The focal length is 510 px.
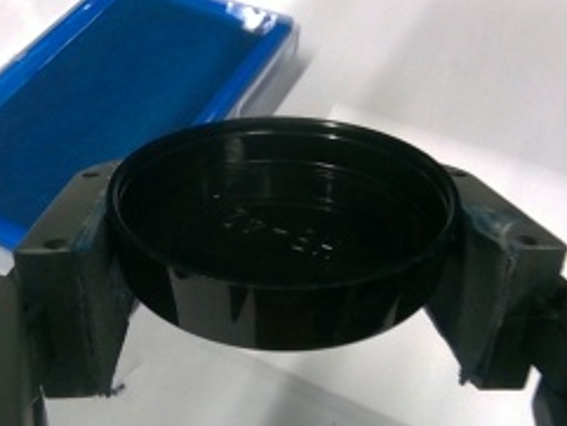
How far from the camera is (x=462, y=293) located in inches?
3.53

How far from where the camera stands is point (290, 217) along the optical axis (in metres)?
0.109

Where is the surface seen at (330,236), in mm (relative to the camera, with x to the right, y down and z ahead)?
(9, 5, 105)

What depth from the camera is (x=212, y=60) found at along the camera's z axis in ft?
0.636

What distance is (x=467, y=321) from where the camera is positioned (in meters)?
0.088

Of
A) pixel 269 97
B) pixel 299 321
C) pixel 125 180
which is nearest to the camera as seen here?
pixel 299 321

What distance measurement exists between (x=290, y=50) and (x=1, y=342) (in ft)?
0.585

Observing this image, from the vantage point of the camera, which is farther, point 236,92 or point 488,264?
point 236,92

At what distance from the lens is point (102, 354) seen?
7.7cm

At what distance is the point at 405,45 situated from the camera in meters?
0.226

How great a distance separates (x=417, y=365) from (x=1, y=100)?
0.542 feet

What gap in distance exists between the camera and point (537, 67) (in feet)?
0.726

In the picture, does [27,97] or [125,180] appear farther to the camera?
[27,97]

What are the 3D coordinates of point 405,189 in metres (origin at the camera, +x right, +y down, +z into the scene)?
(0.025, -0.005, 0.106)

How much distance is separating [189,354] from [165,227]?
0.055 m

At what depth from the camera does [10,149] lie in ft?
0.543

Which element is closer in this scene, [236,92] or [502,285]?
[502,285]

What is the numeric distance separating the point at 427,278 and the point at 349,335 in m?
0.016

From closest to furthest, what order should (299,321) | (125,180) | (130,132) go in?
(299,321), (125,180), (130,132)

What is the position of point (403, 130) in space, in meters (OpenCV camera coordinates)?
(0.045, -0.031, 0.197)

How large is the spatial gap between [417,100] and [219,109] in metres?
0.080

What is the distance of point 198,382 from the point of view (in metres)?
0.139
